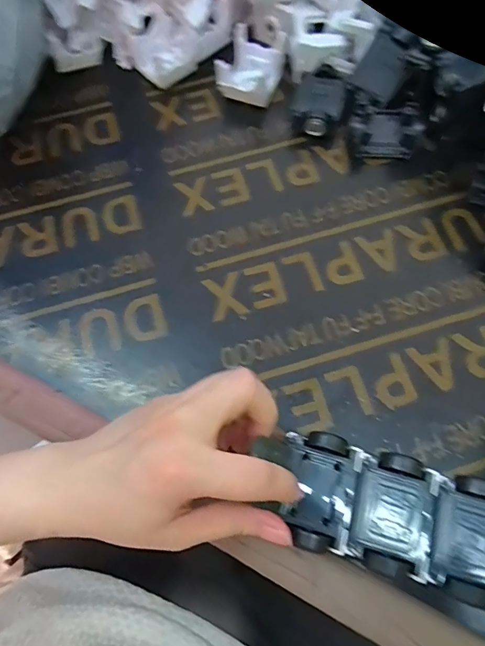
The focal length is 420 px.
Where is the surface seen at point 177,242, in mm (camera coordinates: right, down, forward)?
(-52, -65, 343)

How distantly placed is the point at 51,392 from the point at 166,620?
19.4 centimetres

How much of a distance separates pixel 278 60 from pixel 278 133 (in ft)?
0.215

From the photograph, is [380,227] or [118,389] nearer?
[118,389]

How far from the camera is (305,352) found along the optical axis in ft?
1.017

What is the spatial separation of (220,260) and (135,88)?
19.9 cm

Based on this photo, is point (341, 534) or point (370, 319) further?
point (370, 319)

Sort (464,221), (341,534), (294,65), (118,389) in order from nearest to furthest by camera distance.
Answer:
(341,534) < (118,389) < (464,221) < (294,65)

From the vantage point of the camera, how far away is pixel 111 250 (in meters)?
0.342

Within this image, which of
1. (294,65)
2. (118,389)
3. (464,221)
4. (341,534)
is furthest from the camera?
(294,65)

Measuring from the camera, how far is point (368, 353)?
1.012ft

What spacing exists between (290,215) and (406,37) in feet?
0.553

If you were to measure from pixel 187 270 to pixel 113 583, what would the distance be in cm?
26.4

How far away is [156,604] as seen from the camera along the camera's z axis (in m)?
0.333

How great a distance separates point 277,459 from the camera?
233 mm

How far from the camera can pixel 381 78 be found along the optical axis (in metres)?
0.356

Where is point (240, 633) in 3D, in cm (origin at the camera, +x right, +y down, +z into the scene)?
(-0.2, 26.6, 36.3)

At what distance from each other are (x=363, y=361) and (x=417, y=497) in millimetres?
99

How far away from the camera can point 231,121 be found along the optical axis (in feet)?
1.262

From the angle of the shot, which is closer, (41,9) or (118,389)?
(118,389)

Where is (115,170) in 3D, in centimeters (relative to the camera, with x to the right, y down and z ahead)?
(-11.1, -13.3, 37.0)

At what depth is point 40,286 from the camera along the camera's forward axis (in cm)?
33.4

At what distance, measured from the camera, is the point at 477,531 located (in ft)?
0.755
